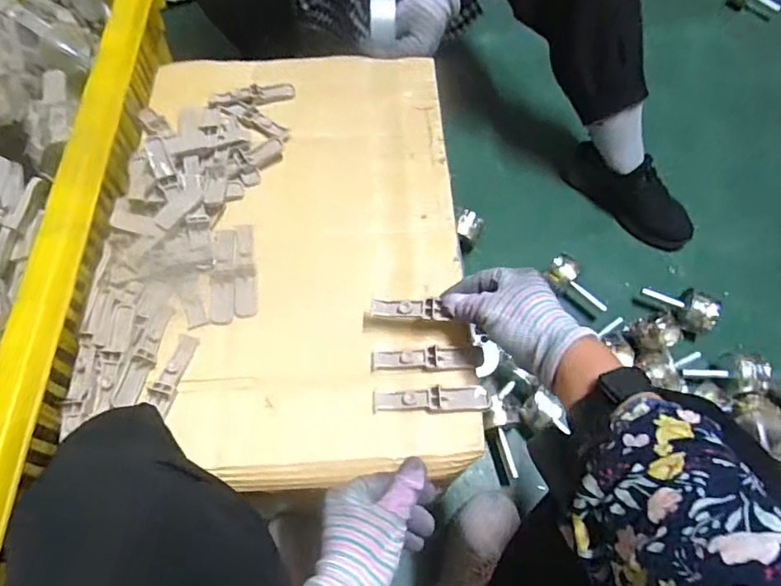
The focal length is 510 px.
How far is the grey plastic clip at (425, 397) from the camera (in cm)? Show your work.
Opposite edges: (372, 399), (491, 399)
Physical size ~ 10.2 cm
Size in pixels = 491 - 372 = 119 px
Distance = focal length * physical size / size in pixels = 510 * 10.2 / 119 = 43.7 cm
